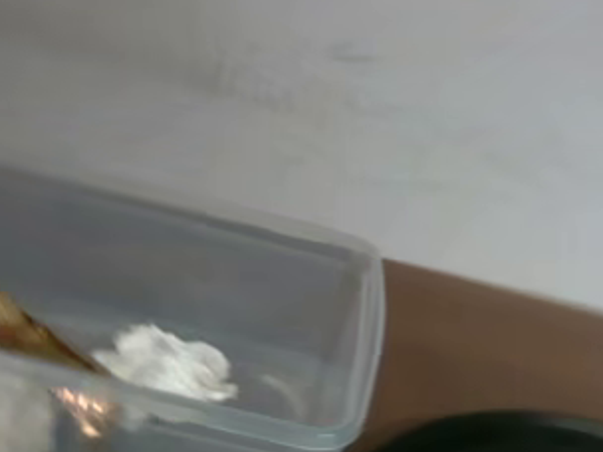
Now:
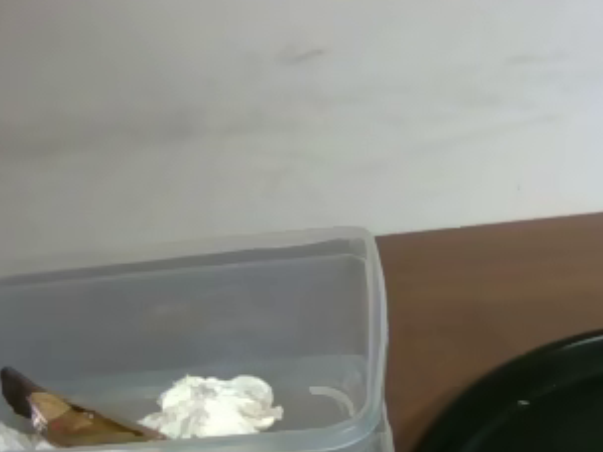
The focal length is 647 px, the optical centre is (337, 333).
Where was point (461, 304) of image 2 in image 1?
[422, 345]
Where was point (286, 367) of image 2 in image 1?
[246, 349]
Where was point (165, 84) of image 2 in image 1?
[212, 32]
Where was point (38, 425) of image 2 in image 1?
out of view
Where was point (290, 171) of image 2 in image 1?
[300, 161]
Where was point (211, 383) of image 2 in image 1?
[170, 340]
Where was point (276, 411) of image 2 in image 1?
[230, 388]
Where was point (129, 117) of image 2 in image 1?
[164, 50]
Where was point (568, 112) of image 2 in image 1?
[571, 204]
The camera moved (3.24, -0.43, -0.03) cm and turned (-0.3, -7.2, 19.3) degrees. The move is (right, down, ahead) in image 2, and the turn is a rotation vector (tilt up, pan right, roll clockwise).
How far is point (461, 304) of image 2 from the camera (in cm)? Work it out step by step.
In image 1: (422, 345)
Lens distortion: small
Without the rotation = (422, 345) rotated by (0.3, 7.2, -19.3) degrees = (504, 299)
Parallax in x = 504 - 461 = 43 px
Pixels from centre = 504 - 337 = 167 px
Depth = (focal length * move right - pixels from centre * move ahead) / parallax = (647 * 3.24 - 167 * (-0.03)) / 43 = (2096.28 - (-5.01)) / 43 = 2101.29 / 43 = 48.9 cm
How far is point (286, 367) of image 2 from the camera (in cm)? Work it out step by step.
In image 1: (246, 349)
Lens distortion: small
Without the rotation = (246, 349) rotated by (0.3, 7.2, -19.3) degrees = (336, 361)
Parallax in x = 336 - 286 = 50 px
Pixels from centre = 336 - 337 = -1 px
Depth = (focal length * move right - pixels from centre * move ahead) / parallax = (647 * 3.24 - (-1) * (-0.03)) / 50 = (2096.28 - 0.03) / 50 = 2096.25 / 50 = 41.9 cm
